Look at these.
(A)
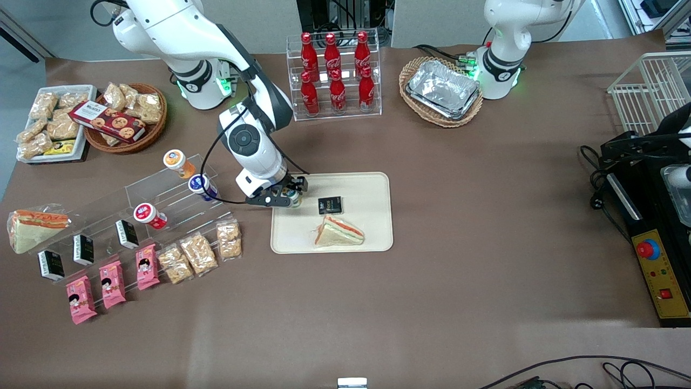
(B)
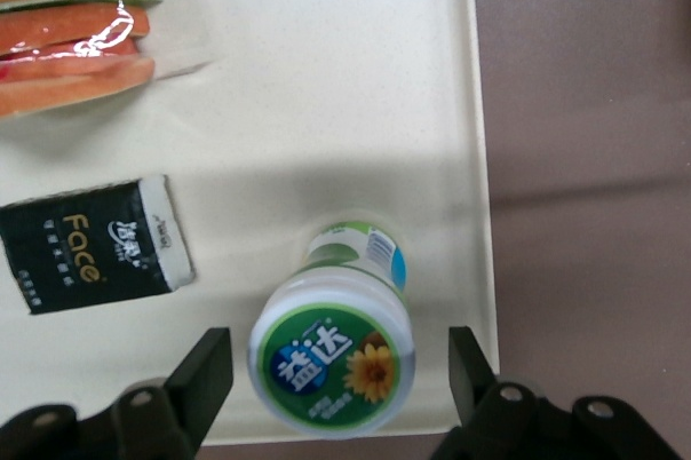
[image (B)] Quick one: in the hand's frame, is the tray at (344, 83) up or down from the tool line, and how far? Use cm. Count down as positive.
-9.4
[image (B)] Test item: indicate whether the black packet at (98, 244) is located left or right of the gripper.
left
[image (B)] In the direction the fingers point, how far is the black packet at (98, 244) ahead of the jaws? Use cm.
4.2
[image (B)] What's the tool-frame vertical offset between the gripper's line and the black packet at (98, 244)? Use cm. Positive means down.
-2.2
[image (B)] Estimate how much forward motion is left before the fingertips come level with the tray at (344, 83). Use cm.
5.9
